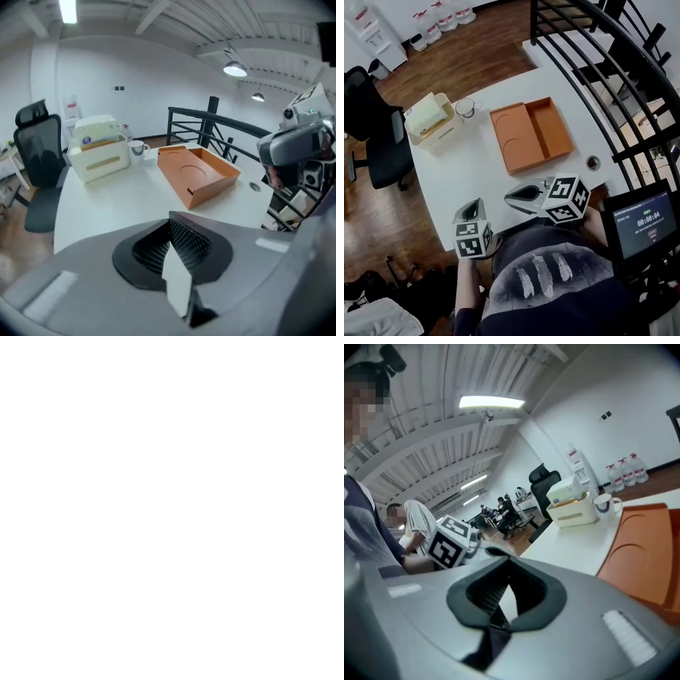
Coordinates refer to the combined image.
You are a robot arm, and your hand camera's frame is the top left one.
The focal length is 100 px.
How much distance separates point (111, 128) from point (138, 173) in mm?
191

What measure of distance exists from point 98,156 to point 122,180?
4.66 inches

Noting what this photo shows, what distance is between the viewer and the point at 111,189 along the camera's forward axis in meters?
0.301

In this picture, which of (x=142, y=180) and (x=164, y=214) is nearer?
(x=164, y=214)

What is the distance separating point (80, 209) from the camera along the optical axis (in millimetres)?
220

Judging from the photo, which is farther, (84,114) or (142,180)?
(84,114)

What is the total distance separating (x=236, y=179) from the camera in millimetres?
356

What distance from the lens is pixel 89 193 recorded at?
0.895 feet

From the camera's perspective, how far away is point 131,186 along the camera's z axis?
322mm

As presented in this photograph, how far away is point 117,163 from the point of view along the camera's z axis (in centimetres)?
34.3

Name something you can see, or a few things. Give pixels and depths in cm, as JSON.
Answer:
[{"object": "box", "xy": [197, 172], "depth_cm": 30.6}]

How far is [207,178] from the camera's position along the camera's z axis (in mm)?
283

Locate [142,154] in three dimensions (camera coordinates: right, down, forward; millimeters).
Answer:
(-109, -57, 407)

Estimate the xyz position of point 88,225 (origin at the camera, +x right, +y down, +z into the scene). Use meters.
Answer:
(-0.205, 0.151, 0.193)

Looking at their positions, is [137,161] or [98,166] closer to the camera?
[98,166]

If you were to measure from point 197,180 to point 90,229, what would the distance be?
31.4 cm

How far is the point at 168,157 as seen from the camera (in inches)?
14.11
